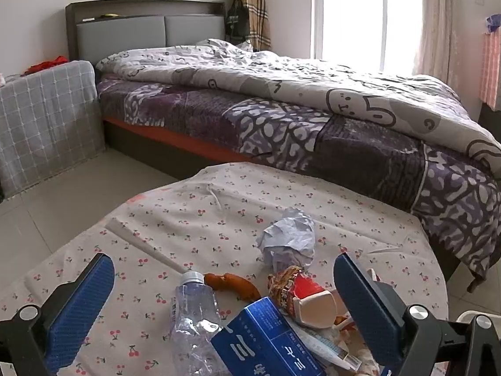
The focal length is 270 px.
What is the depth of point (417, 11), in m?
1.596
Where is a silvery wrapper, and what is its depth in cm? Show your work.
Pixel: (287, 244)
Edge pixels: (271, 224), (310, 264)
Size in the image = √((310 − 271)² + (264 − 224)²) = 56 px
Physical size ≈ 7.9 cm
Depth = focal length × physical size ÷ size in the image = 270 × 7.9 ÷ 56 = 38.1 cm
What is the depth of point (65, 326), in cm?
6.5
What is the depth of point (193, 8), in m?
1.990
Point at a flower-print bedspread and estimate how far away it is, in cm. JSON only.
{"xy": [204, 222], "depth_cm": 47.8}
